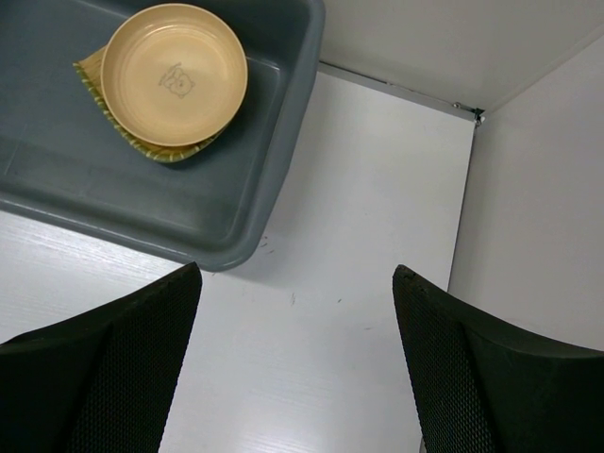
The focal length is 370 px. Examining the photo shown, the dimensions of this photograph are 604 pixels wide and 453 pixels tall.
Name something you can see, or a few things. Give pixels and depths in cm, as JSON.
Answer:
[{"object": "bin", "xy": [283, 142], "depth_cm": 41.6}]

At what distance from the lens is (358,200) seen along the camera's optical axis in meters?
0.57

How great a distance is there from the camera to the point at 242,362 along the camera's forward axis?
1.680 ft

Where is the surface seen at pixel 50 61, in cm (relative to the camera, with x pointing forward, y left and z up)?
(52.8, 37.5, 23.4)

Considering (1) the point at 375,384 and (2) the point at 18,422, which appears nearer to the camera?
(2) the point at 18,422

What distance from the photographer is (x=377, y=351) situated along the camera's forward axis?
54.4 cm

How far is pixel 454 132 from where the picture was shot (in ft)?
2.03

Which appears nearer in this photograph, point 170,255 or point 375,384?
point 170,255

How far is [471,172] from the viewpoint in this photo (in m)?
0.61

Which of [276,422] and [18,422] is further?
[276,422]

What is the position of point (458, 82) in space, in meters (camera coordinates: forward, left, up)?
(0.574, -0.231, 0.221)

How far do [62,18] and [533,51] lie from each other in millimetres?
662

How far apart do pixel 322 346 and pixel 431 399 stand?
45.2 cm

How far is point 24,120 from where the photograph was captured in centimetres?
51.1

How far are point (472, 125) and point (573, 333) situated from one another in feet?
1.25

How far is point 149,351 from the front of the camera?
102 millimetres

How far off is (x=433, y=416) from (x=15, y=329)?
566 mm

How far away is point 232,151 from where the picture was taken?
0.55 metres
